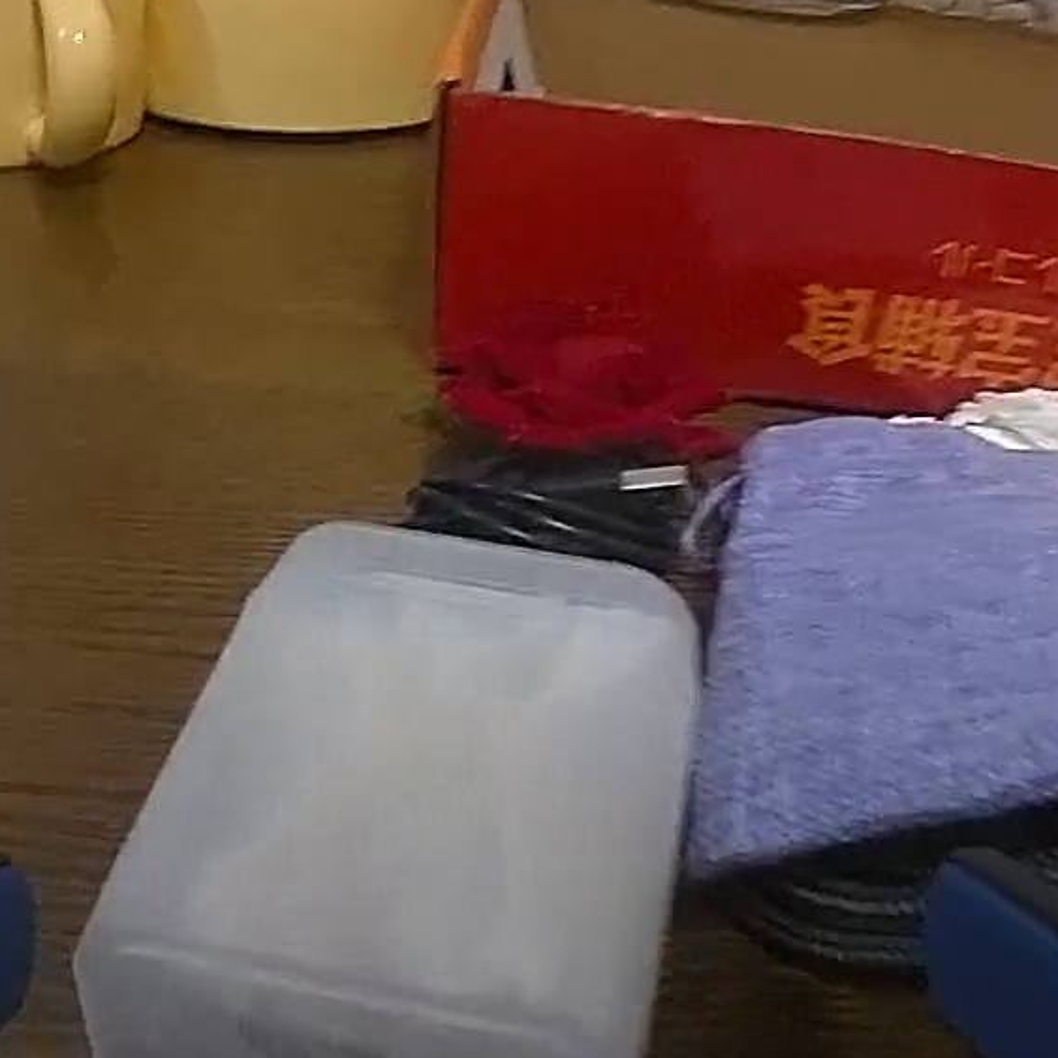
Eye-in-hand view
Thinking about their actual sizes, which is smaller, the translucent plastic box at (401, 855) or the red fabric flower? the red fabric flower
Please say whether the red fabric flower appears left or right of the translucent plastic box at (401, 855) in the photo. right
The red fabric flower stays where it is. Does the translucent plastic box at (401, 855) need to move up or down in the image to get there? up
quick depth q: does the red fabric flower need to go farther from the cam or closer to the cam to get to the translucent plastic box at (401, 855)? closer
